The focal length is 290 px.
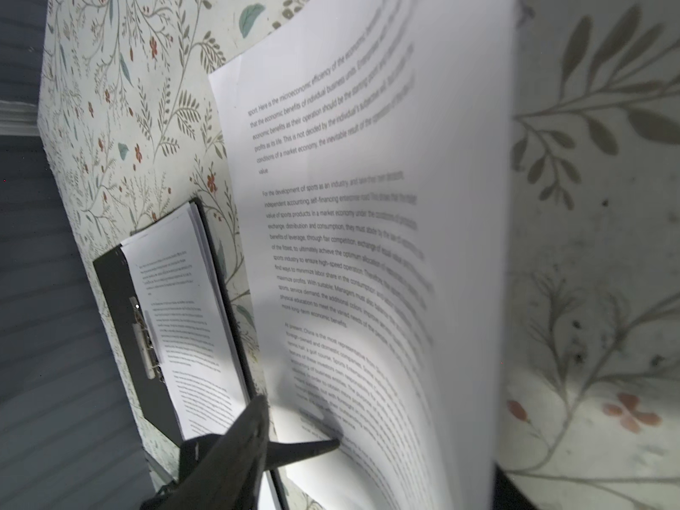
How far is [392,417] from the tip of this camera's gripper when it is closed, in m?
0.070

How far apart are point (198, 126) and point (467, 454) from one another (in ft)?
0.774

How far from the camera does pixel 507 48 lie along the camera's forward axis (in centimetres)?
8.5

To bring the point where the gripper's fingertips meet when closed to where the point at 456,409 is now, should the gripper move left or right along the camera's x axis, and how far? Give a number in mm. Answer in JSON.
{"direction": "right", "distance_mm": 49}

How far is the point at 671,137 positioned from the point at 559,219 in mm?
29

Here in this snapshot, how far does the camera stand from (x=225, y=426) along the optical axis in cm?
30.5

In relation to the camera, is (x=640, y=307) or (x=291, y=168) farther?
(x=291, y=168)

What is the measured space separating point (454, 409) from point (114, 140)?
0.418m

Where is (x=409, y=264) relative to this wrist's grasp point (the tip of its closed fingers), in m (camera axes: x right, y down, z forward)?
(0.028, -0.045, 0.029)

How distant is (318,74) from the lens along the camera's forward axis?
0.132 meters

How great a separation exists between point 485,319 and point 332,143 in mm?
98

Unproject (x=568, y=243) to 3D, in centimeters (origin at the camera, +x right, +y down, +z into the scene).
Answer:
(7.1, -0.3, 8.7)

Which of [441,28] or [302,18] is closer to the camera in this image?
[441,28]

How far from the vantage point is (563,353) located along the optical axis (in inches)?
3.73

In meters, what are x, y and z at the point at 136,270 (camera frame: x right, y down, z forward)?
(-0.251, 0.017, 0.363)

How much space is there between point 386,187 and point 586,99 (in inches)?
2.69

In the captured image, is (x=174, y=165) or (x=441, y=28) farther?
(x=174, y=165)

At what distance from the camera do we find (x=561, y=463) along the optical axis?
0.339ft

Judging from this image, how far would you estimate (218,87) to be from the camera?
18.4 centimetres

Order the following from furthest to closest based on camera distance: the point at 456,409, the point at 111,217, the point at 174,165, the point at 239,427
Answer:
the point at 111,217 > the point at 174,165 > the point at 456,409 > the point at 239,427

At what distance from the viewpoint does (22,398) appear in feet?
1.945

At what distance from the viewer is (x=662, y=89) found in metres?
0.067

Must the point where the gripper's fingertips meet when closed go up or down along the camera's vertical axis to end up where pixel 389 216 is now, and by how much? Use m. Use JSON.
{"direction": "up", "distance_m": 0.064}

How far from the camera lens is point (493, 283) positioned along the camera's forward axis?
104mm

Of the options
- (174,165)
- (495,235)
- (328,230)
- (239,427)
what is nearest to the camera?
(239,427)

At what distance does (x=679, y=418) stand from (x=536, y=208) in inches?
2.68

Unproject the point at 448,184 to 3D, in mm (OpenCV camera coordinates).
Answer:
(41, -25, 105)
